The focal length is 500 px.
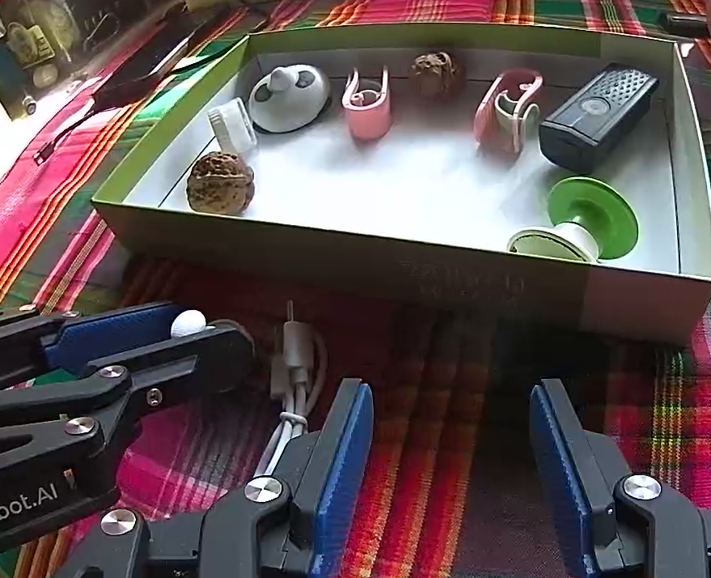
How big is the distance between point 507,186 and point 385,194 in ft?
0.167

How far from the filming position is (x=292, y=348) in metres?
0.152

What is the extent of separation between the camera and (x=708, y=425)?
11.5 cm

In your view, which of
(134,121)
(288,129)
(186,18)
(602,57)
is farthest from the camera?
(186,18)

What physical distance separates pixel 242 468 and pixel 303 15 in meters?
0.355

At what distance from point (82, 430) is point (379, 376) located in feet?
0.305

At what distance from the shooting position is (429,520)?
12.6 centimetres

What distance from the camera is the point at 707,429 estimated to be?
0.115 m

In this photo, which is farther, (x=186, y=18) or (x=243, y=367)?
(x=186, y=18)

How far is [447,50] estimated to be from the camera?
0.232 m

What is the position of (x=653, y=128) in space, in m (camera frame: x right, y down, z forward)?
(0.134, -0.074, 0.190)

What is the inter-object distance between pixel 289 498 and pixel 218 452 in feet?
0.275

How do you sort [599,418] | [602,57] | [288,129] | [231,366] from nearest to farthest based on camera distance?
[599,418], [231,366], [602,57], [288,129]

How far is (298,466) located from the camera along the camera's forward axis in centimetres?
9.0

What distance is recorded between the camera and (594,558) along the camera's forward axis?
6.3 centimetres

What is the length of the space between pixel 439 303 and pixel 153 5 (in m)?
0.637

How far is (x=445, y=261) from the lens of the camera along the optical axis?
14.0 centimetres

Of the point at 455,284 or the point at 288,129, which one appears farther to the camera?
the point at 288,129

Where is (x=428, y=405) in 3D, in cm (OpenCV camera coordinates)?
(2.1, 3.5, 14.7)

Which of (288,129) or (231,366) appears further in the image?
(288,129)

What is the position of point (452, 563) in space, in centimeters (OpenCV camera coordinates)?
(2.3, 7.4, 11.7)

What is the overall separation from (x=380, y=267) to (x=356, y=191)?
6.7cm

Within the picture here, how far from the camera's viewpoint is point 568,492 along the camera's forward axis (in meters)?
0.077
